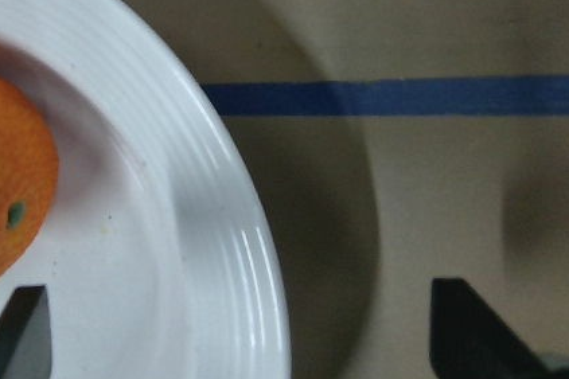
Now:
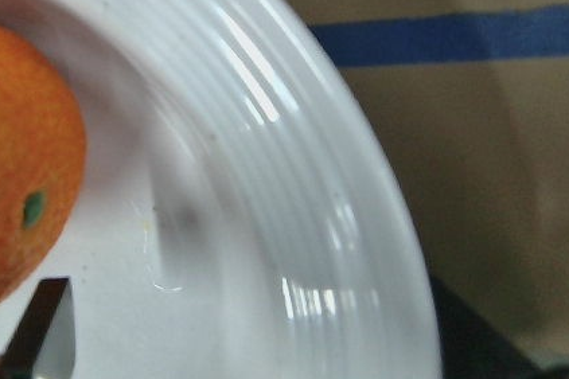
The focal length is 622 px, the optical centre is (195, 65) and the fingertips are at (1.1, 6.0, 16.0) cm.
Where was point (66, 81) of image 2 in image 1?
[45, 119]
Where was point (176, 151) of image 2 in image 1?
[126, 174]
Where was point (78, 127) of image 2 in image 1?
[51, 154]
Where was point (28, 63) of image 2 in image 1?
[15, 107]
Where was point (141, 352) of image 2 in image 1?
[96, 331]
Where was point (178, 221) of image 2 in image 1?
[126, 228]
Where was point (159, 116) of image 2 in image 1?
[114, 148]
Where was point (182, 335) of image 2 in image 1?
[127, 318]
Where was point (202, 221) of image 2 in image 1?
[144, 228]
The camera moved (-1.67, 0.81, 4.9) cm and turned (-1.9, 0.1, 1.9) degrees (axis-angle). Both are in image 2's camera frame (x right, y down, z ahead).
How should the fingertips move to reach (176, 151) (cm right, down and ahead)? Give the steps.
Match in image 1: (126, 174)
Lens distortion: small
With the camera's turn undone = (126, 174) rotated by (1.9, -0.1, -1.9) degrees = (129, 155)
Parallax in x = 129 - 176 = -47 px
Pixels from centre = 129 - 195 = -66 px
Depth = (focal length * move right - pixels from centre * move ahead) / parallax = (622 * (-1.67) - (-66) * 4.9) / (-47) = (-1038.74 - (-323.4)) / (-47) = -715.34 / (-47) = 15.2 cm
Right of the camera = (x - centre x) * depth / focal length = (176 - 195) * 15.2 / 622 = -0.5 cm
Down from the camera = (y - centre y) * depth / focal length = (151 - 65) * 15.2 / 622 = 2.1 cm
From the fingertips = (right, down, depth) - fingertips = (-0.5, 2.1, 15.2) - (1.1, 6.0, 16.0) = (-1.6, -3.9, -0.8) cm
Between the fingers? no
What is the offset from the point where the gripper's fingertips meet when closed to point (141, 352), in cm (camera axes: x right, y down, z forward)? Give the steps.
Match in image 1: (96, 331)
Lens distortion: small
With the camera's turn undone = (96, 331) rotated by (1.9, -0.1, -1.9) degrees = (105, 310)
Parallax in y = 310 - 352 = -42 px
Pixels from centre = 310 - 65 = 245 px
Depth = (focal length * move down - pixels from centre * move ahead) / parallax = (622 * 0.81 - 245 * 4.9) / (-42) = (503.82 - 1200.5) / (-42) = -696.68 / (-42) = 16.6 cm
Right of the camera = (x - centre x) * depth / focal length = (141 - 195) * 16.6 / 622 = -1.4 cm
Down from the camera = (y - centre y) * depth / focal length = (352 - 65) * 16.6 / 622 = 7.7 cm
From the fingertips = (right, down, depth) - fingertips = (-1.4, 7.7, 16.6) - (1.1, 6.0, 16.0) = (-2.5, 1.7, 0.6) cm
Between the fingers? maybe
